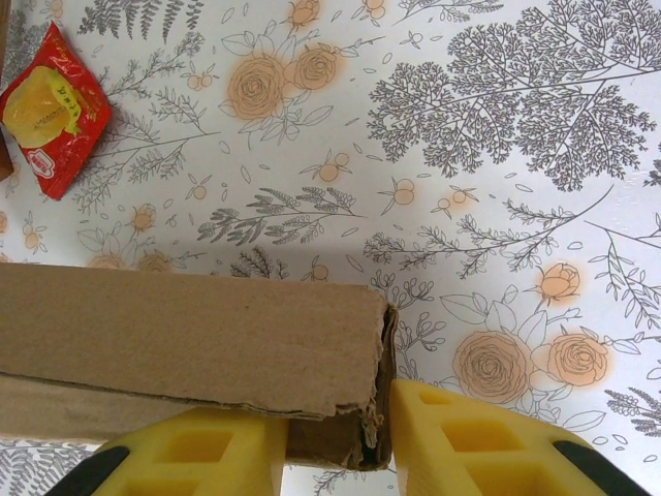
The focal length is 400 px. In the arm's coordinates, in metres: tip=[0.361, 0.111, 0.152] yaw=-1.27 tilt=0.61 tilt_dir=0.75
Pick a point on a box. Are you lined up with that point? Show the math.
Box: pixel (281, 331)
Where the gripper would land, going straight down: (338, 401)
Gap right in the picture ≈ -0.012 m
Gap up in the picture ≈ 0.016 m
Picture right, in the arm's axes = (cos(yaw), sin(yaw)) = (cos(-1.27), sin(-1.27)) = (0.296, -0.955)
Picture up, in the arm's axes = (-sin(yaw), cos(yaw)) = (0.955, 0.296)
Move = gap right × picture right + gap up × picture up = -0.012 × (0.296, -0.955) + 0.016 × (0.955, 0.296) = (0.012, 0.016) m
Goal = tip + move = (0.361, 0.111) + (0.012, 0.016) = (0.373, 0.127) m
Length of the move = √(0.012² + 0.016²) = 0.02000 m
Lined up (within 0.02 m)? 0.02000 ≥ 0.02, so no
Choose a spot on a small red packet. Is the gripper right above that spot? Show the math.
Small red packet: pixel (56, 111)
Where the gripper would land, going straight down: (338, 401)
Gap right in the picture ≈ -0.244 m
Gap up in the picture ≈ 0.158 m
Picture right, in the arm's axes = (cos(yaw), sin(yaw)) = (cos(-1.27), sin(-1.27)) = (0.296, -0.955)
Picture up, in the arm's axes = (-sin(yaw), cos(yaw)) = (0.955, 0.296)
Move = gap right × picture right + gap up × picture up = -0.244 × (0.296, -0.955) + 0.158 × (0.955, 0.296) = (0.079, 0.280) m
Goal = tip + move = (0.361, 0.111) + (0.079, 0.280) = (0.440, 0.391) m
Length of the move = √(0.079² + 0.280²) = 0.291 m
Lined up (within 0.02 m)? 0.291 ≥ 0.02, so no
